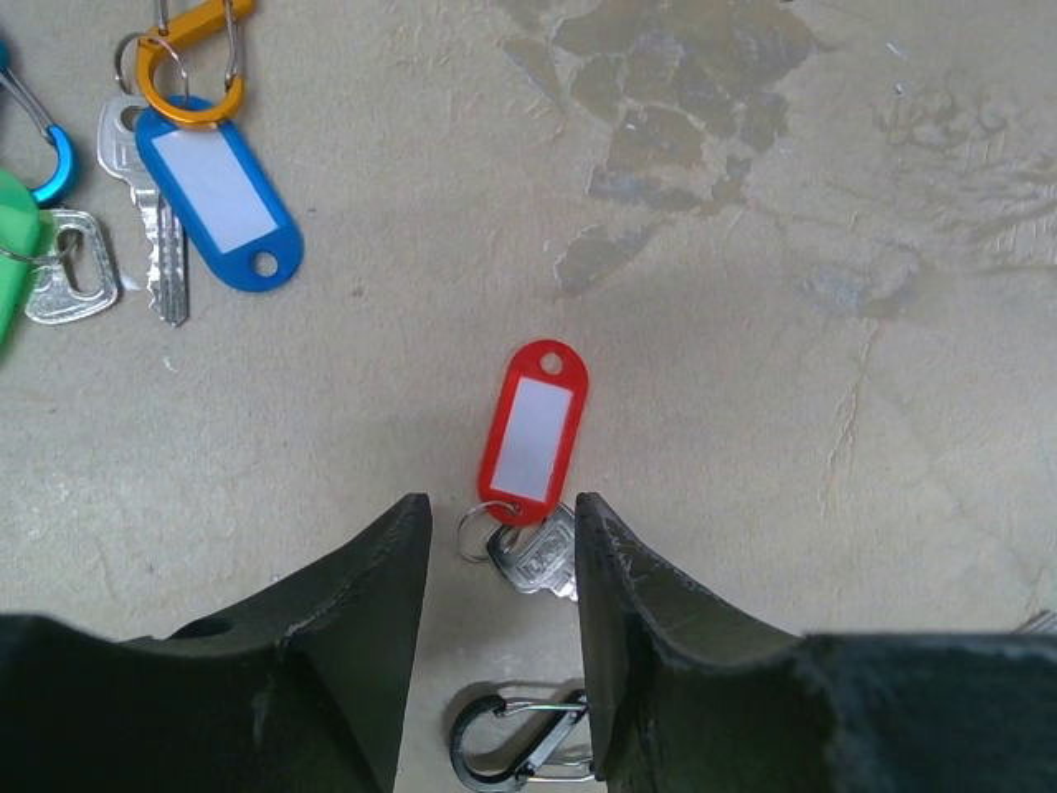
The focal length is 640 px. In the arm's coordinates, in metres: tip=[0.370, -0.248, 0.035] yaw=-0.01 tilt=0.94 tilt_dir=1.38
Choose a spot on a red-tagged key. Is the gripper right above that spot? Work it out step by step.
Red-tagged key: at (526, 458)
Going straight down, the gripper lands at: (489, 505)
Gap right in the picture ≈ 0.009 m
Gap up in the picture ≈ 0.012 m
Picture right, in the arm's axes = (cos(yaw), sin(yaw)) = (cos(-0.01), sin(-0.01)) = (1.000, -0.010)
Picture up, in the arm's axes = (-sin(yaw), cos(yaw)) = (0.010, 1.000)
Move = gap right × picture right + gap up × picture up = 0.009 × (1.000, -0.010) + 0.012 × (0.010, 1.000) = (0.009, 0.012) m
Target = tip + move = (0.370, -0.248) + (0.009, 0.012) = (0.379, -0.236) m
Distance to move = √(0.009² + 0.012²) = 0.015 m
Lined up (within 0.02 m)? 0.015 < 0.02, so yes
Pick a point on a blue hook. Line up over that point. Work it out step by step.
Blue hook: at (56, 189)
Going straight down, the gripper lands at: (489, 505)
Gap right in the picture ≈ -0.098 m
Gap up in the picture ≈ 0.070 m
Picture right, in the arm's axes = (cos(yaw), sin(yaw)) = (cos(-0.01), sin(-0.01)) = (1.000, -0.010)
Picture up, in the arm's axes = (-sin(yaw), cos(yaw)) = (0.010, 1.000)
Move = gap right × picture right + gap up × picture up = -0.098 × (1.000, -0.010) + 0.070 × (0.010, 1.000) = (-0.097, 0.071) m
Target = tip + move = (0.370, -0.248) + (-0.097, 0.071) = (0.273, -0.177) m
Distance to move = √((-0.097)² + 0.071²) = 0.120 m
Already lined up (within 0.02 m)? 0.120 ≥ 0.02, so no
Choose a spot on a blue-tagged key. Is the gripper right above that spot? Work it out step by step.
Blue-tagged key: at (207, 172)
Going straight down, the gripper lands at: (489, 505)
Gap right in the picture ≈ -0.069 m
Gap up in the picture ≈ 0.078 m
Picture right, in the arm's axes = (cos(yaw), sin(yaw)) = (cos(-0.01), sin(-0.01)) = (1.000, -0.010)
Picture up, in the arm's axes = (-sin(yaw), cos(yaw)) = (0.010, 1.000)
Move = gap right × picture right + gap up × picture up = -0.069 × (1.000, -0.010) + 0.078 × (0.010, 1.000) = (-0.068, 0.079) m
Target = tip + move = (0.370, -0.248) + (-0.068, 0.079) = (0.302, -0.169) m
Distance to move = √((-0.068)² + 0.079²) = 0.104 m
Lined up (within 0.02 m)? 0.104 ≥ 0.02, so no
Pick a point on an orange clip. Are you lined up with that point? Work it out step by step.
Orange clip: at (203, 28)
Going straight down, the gripper lands at: (489, 505)
Gap right in the picture ≈ -0.070 m
Gap up in the picture ≈ 0.112 m
Picture right, in the arm's axes = (cos(yaw), sin(yaw)) = (cos(-0.01), sin(-0.01)) = (1.000, -0.010)
Picture up, in the arm's axes = (-sin(yaw), cos(yaw)) = (0.010, 1.000)
Move = gap right × picture right + gap up × picture up = -0.070 × (1.000, -0.010) + 0.112 × (0.010, 1.000) = (-0.069, 0.113) m
Target = tip + move = (0.370, -0.248) + (-0.069, 0.113) = (0.301, -0.135) m
Distance to move = √((-0.069)² + 0.113²) = 0.132 m
Lined up (within 0.02 m)? 0.132 ≥ 0.02, so no
